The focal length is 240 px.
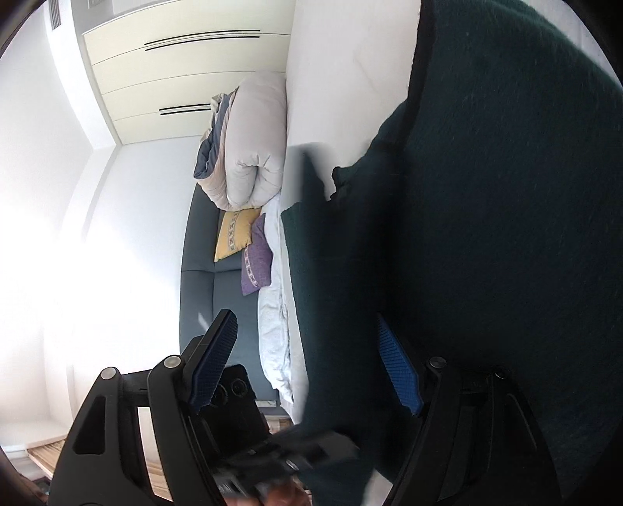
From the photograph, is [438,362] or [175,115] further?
[175,115]

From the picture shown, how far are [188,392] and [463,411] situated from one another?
90mm

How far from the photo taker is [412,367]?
7.4cm

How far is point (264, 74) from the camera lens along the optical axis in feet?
2.959

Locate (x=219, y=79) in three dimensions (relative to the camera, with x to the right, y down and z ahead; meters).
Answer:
(-0.695, -1.444, 1.526)

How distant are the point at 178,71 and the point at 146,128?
78.1 centimetres

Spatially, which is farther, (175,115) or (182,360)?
(175,115)

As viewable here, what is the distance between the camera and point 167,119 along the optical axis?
1.813m

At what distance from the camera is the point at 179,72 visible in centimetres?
136.4

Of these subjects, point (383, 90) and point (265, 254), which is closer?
point (383, 90)

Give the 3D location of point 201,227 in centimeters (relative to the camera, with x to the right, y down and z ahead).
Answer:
(-80.5, -19.8, 176.5)

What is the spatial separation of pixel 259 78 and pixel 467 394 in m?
1.212

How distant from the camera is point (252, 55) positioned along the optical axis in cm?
135.4

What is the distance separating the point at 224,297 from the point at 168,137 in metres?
1.834

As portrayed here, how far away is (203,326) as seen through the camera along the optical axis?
1.464 metres

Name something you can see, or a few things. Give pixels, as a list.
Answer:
- rolled duvet [252,148]

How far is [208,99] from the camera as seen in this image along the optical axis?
5.624ft

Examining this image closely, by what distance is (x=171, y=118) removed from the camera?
181.0 cm
